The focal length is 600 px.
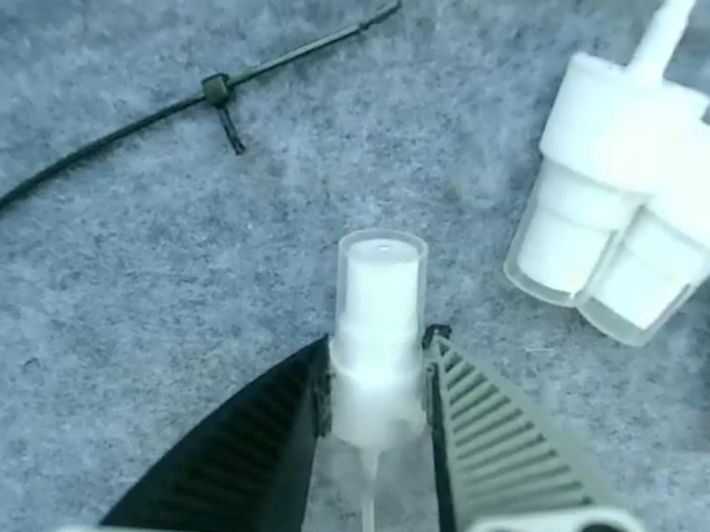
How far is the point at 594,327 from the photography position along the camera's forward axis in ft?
0.404

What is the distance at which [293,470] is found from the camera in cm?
10.0

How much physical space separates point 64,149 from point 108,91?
1.4 centimetres

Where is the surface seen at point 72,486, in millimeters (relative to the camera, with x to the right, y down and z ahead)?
(-67, 52, 145)

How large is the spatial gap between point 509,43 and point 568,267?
38mm

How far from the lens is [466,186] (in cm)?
10.8

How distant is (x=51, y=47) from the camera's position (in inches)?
3.81

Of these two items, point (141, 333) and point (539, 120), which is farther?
point (141, 333)

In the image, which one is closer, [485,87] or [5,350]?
[485,87]

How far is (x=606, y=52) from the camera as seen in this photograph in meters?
0.096

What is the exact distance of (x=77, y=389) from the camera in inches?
5.13

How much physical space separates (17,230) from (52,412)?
0.044 metres

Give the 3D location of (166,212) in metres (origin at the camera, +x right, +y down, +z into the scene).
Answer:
(-0.034, -0.010, 0.110)

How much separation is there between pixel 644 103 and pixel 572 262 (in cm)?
2.7

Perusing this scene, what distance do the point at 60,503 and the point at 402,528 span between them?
0.084m

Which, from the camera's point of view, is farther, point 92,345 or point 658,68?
point 92,345

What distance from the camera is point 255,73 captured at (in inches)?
3.83

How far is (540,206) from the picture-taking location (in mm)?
99

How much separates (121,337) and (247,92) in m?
0.058

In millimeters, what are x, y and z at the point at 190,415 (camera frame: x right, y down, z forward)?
(-36, 33, 134)

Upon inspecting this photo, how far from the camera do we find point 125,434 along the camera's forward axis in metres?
0.137
